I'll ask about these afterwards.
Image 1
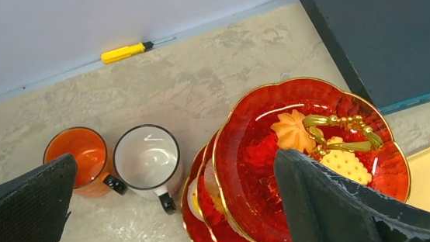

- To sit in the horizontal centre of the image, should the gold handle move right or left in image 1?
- left
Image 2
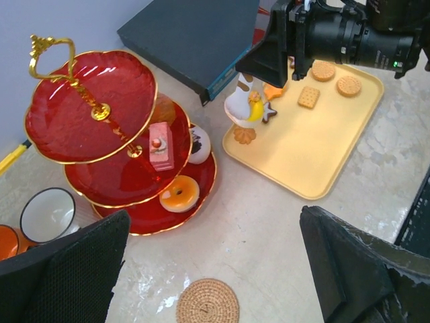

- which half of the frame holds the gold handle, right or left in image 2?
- left
